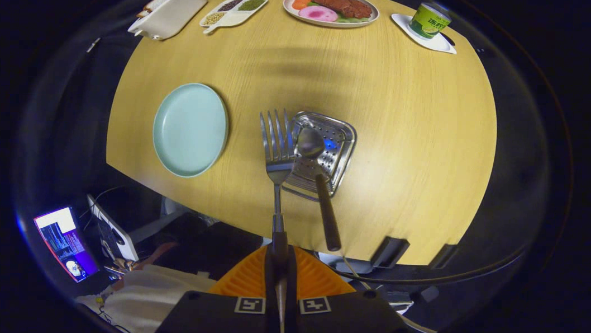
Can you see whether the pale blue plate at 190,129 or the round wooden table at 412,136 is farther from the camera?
The pale blue plate
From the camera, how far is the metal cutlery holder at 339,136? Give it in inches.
10.6 in
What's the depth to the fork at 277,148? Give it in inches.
5.9 in
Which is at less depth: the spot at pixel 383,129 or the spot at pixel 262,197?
The spot at pixel 383,129
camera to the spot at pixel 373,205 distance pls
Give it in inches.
11.0 in
